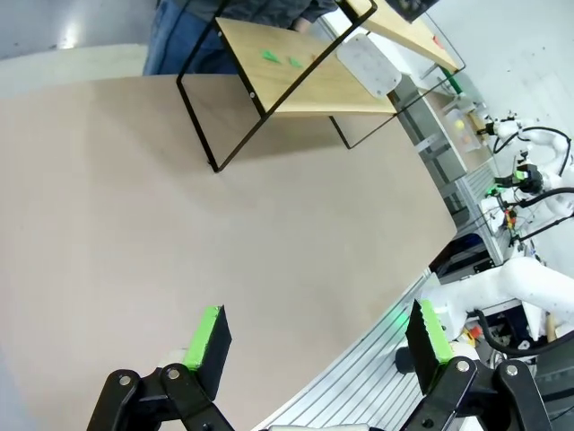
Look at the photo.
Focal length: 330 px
Q: Judge whether pixel (322, 193) lies more than 62 inches away from the camera. Write 1 for yes and 0 for no.
A: 0
Q: Is pixel (421, 116) at a shallower depth than pixel (250, 333)? Write 1 for yes and 0 for no.
A: 0
Q: Estimate how far from the lens pixel (436, 195) is. (in inches)
A: 40.5 inches
Q: How far is pixel (224, 33) from me, looking through this camera, in inches?
A: 17.0 inches
Q: What's the distance from my viewpoint to pixel (175, 301), in inches?
A: 16.1 inches
Q: Estimate how far from the lens pixel (482, 381) is. (in inches)
A: 3.2 inches
